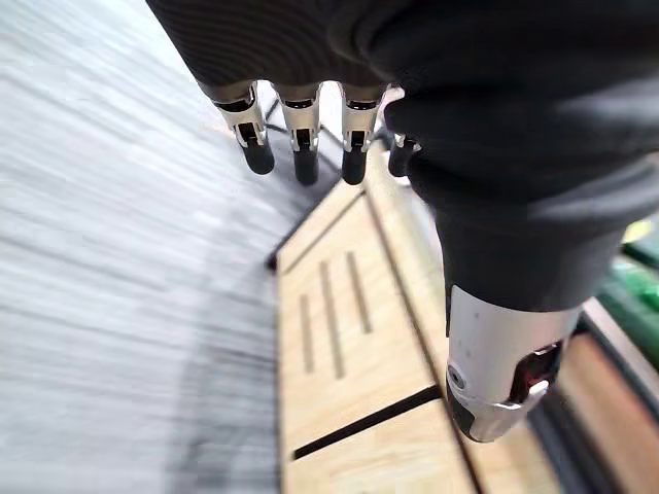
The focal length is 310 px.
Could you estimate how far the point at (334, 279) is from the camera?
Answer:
83.6 cm.
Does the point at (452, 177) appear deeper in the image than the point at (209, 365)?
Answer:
No.
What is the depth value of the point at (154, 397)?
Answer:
66.8 cm.
